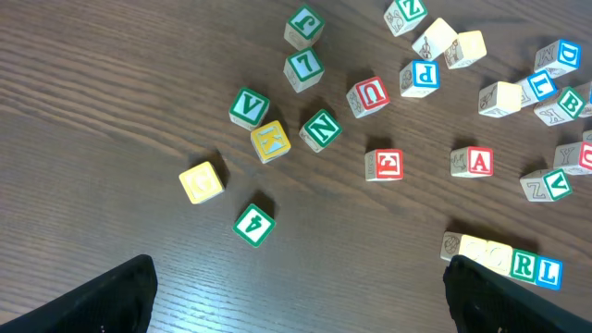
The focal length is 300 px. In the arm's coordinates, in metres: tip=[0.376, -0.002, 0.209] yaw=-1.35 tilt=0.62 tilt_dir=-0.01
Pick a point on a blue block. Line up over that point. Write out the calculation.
Blue block: pixel (549, 273)
Going straight down, the gripper lands at: (263, 231)
Offset right in the image ≈ 0.302 m
Offset up in the image ≈ -0.044 m
Image right, in the arm's axes = (cos(yaw), sin(yaw)) = (cos(-1.35), sin(-1.35)) = (0.219, -0.976)
Image up, in the arm's axes = (-sin(yaw), cos(yaw)) = (0.976, 0.219)
Move = offset right * image right + offset up * image up = 0.302 * (0.219, -0.976) + (-0.044) * (0.976, 0.219) = (0.023, -0.304) m
Goal = tip + move = (0.376, -0.002) + (0.023, -0.304) = (0.399, -0.306) m
Length of the move = sqrt(0.023^2 + (-0.304)^2) = 0.305 m
Lined up before moving (within 0.02 m)? 0.305 >= 0.02, so no
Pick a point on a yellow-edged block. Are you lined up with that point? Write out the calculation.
Yellow-edged block: pixel (200, 179)
Going straight down, the gripper lands at: (263, 231)
Offset right in the image ≈ -0.058 m
Offset up in the image ≈ 0.046 m
Image right, in the arm's axes = (cos(yaw), sin(yaw)) = (cos(-1.35), sin(-1.35)) = (0.219, -0.976)
Image up, in the arm's axes = (-sin(yaw), cos(yaw)) = (0.976, 0.219)
Move = offset right * image right + offset up * image up = -0.058 * (0.219, -0.976) + 0.046 * (0.976, 0.219) = (0.032, 0.067) m
Goal = tip + move = (0.376, -0.002) + (0.032, 0.067) = (0.408, 0.065) m
Length of the move = sqrt(0.032^2 + 0.067^2) = 0.074 m
Lined up (within 0.02 m)? 0.074 >= 0.02, so no
